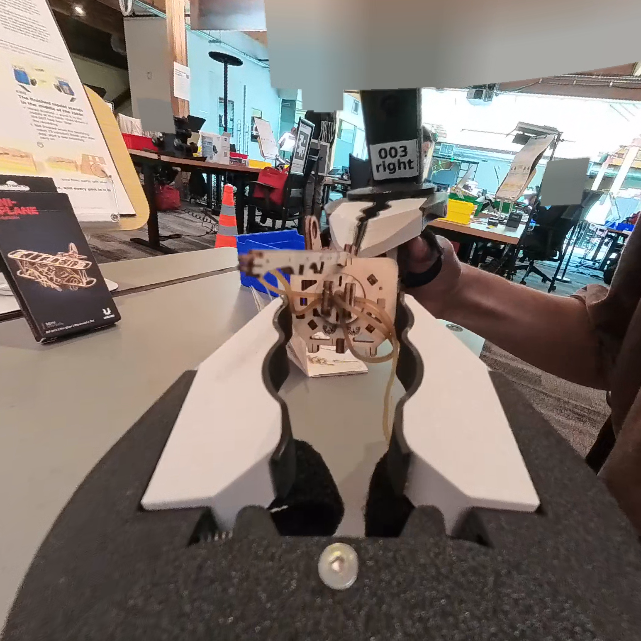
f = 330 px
pixel (47, 261) range from camera - 45.4 cm.
depth at pixel (315, 153) - 331.9 cm.
pixel (201, 466) depth - 6.9 cm.
pixel (361, 588) observed depth - 4.6 cm.
sensor-to-pixel (155, 267) distance - 76.7 cm.
